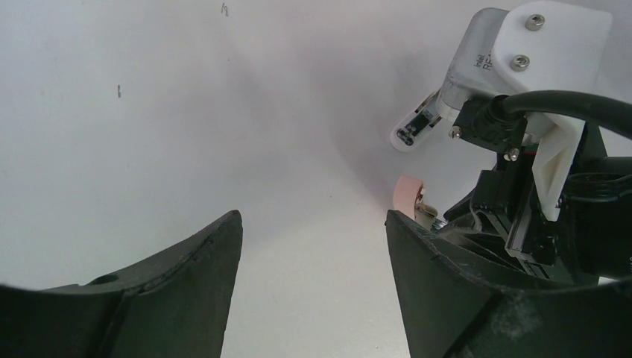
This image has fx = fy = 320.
Input: The spot at pixel <523, 158> — depth?
Output: 13.9 centimetres.
Input: The spot at pixel <170, 135> — depth?
Output: 28.0 centimetres.
Input: The spot at pixel <495, 221> — depth?
Output: 14.8 centimetres.
Input: The spot at pixel <145, 56> — depth?
Output: 29.8 centimetres.
